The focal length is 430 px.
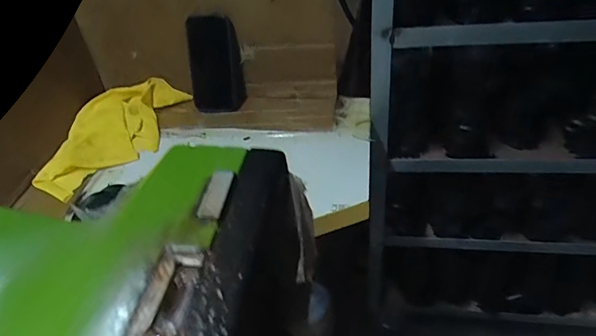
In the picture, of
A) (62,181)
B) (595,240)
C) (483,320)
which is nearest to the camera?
(62,181)

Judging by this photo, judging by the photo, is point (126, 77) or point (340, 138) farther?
point (126, 77)

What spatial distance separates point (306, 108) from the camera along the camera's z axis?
82.6 cm

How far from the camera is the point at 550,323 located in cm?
105.5

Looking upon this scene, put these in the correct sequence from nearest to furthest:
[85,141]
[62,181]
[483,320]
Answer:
1. [62,181]
2. [85,141]
3. [483,320]

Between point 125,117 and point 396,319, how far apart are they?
87.3cm

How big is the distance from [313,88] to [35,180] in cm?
51.3

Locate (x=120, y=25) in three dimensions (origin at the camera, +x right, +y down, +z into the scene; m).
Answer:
(-0.351, -0.282, 0.845)

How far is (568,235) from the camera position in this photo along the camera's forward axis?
89.0 cm

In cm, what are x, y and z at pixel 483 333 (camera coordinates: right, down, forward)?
(49.5, 44.2, 113.9)

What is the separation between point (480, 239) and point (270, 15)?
2.085 ft

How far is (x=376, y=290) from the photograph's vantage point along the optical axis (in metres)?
1.140

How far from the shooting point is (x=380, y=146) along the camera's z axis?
0.802 meters

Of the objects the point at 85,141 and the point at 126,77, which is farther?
the point at 126,77

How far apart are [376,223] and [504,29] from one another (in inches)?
20.53

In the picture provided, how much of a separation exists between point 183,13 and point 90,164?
33.0cm

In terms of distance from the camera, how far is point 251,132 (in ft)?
2.547

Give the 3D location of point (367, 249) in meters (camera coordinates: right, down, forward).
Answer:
(0.175, 0.205, 1.073)

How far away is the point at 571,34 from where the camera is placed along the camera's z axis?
58.7cm

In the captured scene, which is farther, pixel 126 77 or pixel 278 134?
pixel 126 77

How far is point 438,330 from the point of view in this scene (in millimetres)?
1170

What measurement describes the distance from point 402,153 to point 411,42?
248 mm

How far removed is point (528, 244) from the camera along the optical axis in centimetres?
88.4
